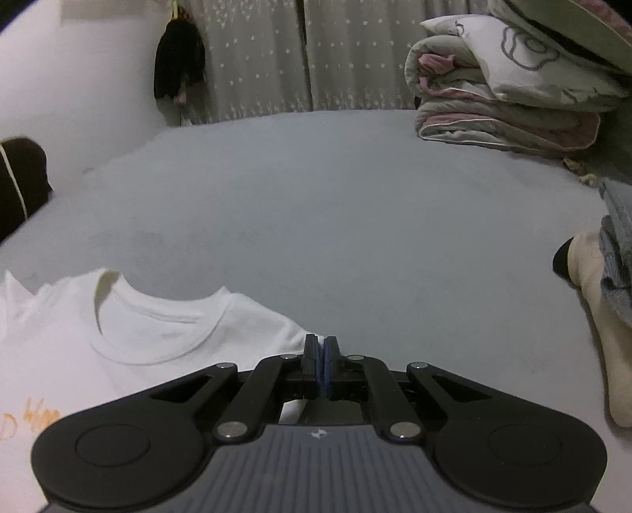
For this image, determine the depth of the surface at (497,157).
Approx. 45.9 cm

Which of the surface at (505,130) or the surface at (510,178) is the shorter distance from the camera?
The surface at (510,178)

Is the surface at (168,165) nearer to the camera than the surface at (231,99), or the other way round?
The surface at (168,165)

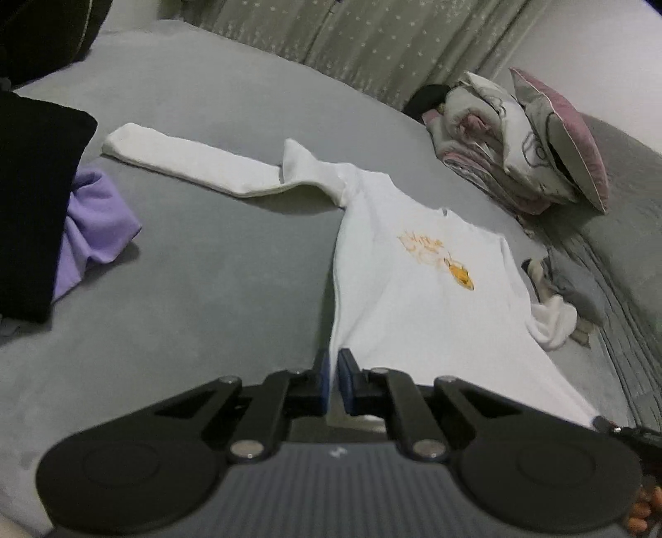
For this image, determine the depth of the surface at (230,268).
Approx. 24.5 cm

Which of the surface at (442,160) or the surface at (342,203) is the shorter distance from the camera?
The surface at (342,203)

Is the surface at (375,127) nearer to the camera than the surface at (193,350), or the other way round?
The surface at (193,350)

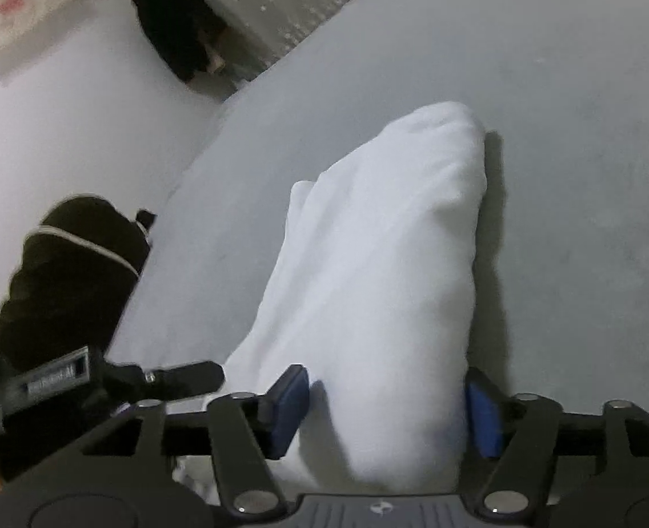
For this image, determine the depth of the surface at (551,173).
Approx. 18.0 cm

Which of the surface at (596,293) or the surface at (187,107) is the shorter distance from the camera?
The surface at (596,293)

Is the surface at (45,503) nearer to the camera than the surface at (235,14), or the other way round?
The surface at (45,503)

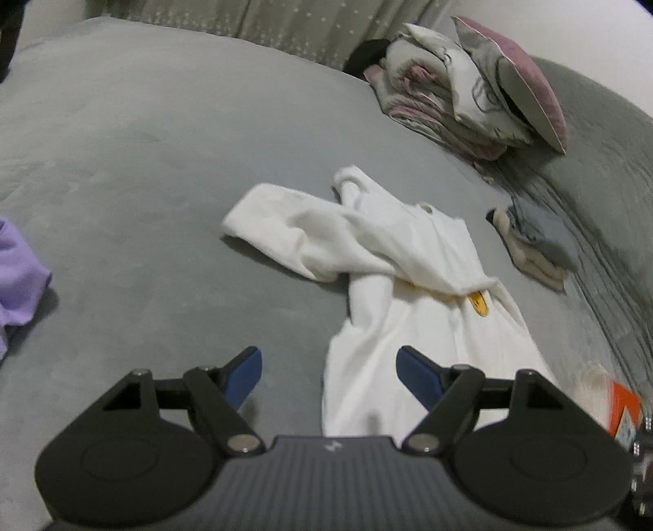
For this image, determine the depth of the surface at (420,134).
Approx. 90.2 cm

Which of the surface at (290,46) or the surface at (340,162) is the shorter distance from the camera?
The surface at (340,162)

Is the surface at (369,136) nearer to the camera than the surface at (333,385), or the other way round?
The surface at (333,385)

